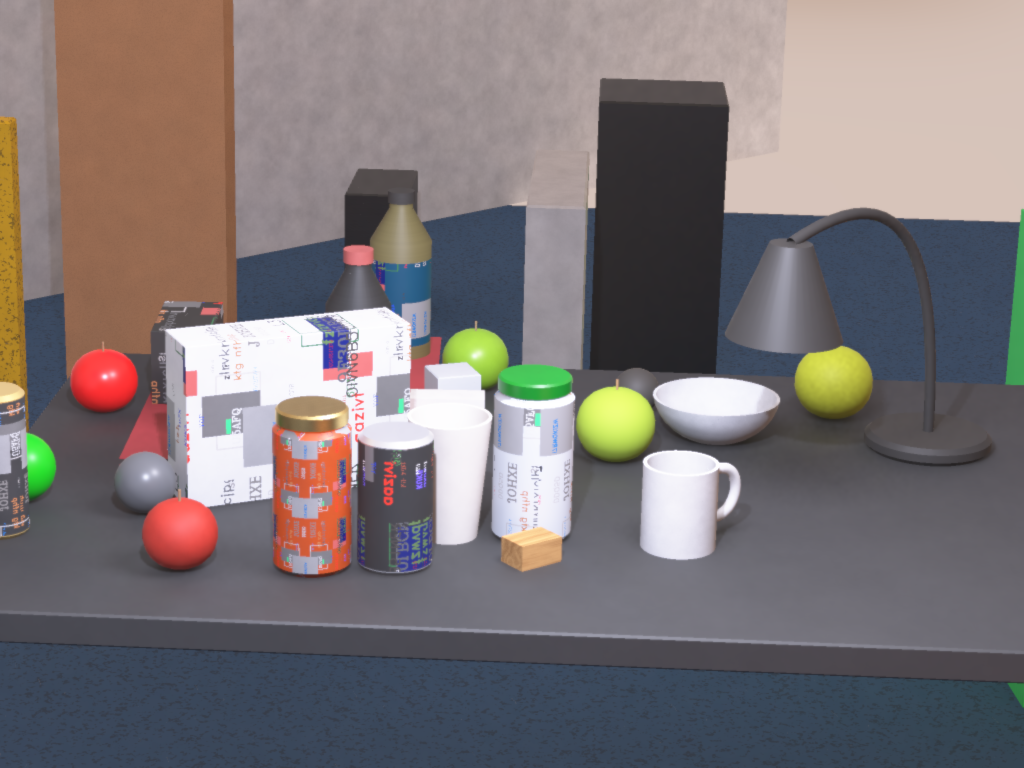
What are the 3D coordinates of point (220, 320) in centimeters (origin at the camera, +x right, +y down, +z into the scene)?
(-31.5, -6.9, 256.5)

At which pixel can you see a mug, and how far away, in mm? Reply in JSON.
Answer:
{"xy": [683, 503], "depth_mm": 2099}

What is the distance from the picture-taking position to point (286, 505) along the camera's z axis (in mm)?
2033

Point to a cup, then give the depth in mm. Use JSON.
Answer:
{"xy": [456, 467], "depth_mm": 2106}

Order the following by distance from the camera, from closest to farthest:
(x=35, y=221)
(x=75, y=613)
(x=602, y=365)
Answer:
(x=75, y=613) < (x=602, y=365) < (x=35, y=221)

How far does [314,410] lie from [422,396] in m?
0.41

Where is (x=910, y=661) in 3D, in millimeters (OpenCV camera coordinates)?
(326, 227, 1944)

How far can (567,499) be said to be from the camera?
7.006ft

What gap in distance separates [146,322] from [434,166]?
2.06 m

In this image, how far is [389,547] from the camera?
2.05 meters

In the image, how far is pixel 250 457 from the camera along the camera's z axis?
87.14 inches

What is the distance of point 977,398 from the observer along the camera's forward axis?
8.496ft

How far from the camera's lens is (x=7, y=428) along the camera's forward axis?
2090 mm

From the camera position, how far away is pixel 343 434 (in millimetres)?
2024

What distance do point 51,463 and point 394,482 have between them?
36.7 centimetres

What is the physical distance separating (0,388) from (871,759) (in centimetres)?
188.1

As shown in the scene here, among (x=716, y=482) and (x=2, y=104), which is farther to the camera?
(x=2, y=104)

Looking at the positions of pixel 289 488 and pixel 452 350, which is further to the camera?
pixel 452 350

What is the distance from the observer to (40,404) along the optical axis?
5.14 m
